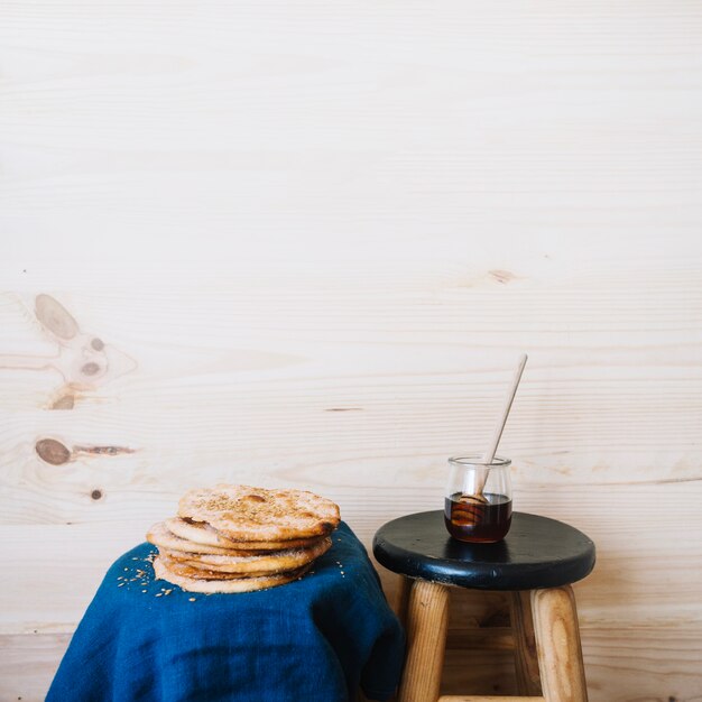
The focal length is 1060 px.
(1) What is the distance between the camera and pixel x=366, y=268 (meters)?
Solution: Roughly 1.442 meters
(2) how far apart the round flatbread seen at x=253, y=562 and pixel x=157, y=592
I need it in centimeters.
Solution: Roughly 11.1 centimeters
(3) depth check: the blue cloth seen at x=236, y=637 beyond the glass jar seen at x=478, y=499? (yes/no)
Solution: No
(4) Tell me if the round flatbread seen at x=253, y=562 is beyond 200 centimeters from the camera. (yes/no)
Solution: No
